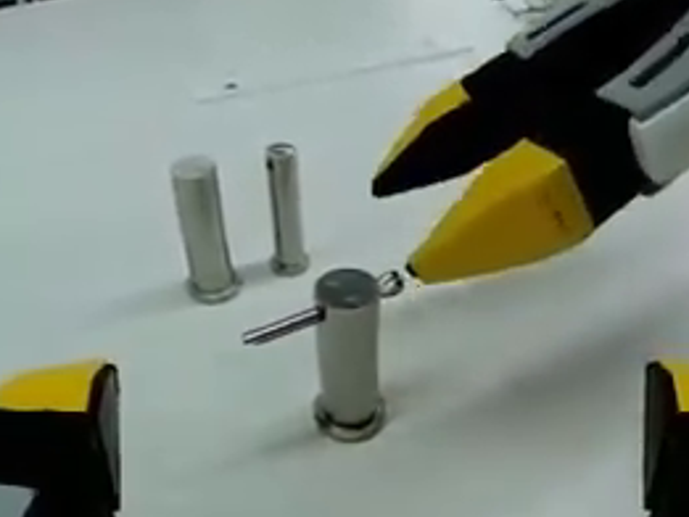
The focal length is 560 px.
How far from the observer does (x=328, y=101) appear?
16.94 inches

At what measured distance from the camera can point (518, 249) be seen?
152 millimetres

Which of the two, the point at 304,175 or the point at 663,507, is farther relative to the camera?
the point at 304,175

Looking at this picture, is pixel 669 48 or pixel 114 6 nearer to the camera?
pixel 669 48

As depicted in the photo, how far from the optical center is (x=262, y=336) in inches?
6.31

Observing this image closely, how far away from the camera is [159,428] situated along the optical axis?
195mm

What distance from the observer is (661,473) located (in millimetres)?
80

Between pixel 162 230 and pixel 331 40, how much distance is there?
0.36 metres

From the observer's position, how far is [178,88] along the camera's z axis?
455 millimetres

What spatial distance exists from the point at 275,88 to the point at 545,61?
326 millimetres

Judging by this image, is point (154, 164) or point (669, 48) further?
point (154, 164)

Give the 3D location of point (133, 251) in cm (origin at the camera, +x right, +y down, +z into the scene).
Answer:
(-10.9, 0.0, 27.7)

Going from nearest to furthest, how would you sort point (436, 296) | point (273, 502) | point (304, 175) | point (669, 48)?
point (669, 48) → point (273, 502) → point (436, 296) → point (304, 175)

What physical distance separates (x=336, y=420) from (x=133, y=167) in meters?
0.23

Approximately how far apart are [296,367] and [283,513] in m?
0.07

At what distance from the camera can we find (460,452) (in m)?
0.19

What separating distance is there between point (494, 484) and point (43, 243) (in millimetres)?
250

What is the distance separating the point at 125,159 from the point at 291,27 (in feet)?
1.11

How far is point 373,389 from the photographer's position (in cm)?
18.6

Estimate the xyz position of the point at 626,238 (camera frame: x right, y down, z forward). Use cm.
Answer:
(15.4, -0.5, 28.1)

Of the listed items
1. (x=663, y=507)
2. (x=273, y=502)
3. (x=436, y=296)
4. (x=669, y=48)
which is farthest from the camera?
(x=436, y=296)

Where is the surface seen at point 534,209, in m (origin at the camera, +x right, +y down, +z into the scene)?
(0.051, -0.012, 0.145)

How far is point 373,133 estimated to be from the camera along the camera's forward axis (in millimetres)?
386
